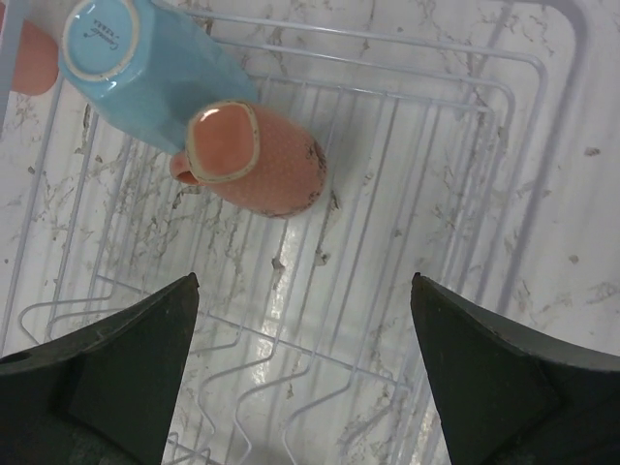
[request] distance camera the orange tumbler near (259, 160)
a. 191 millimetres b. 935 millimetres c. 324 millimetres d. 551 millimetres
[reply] a
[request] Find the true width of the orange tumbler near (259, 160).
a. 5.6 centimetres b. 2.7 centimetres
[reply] a
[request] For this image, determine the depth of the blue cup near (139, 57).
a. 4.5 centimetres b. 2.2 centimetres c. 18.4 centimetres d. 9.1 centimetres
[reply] c
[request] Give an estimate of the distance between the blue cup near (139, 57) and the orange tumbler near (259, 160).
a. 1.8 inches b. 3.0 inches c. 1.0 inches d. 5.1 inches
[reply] b
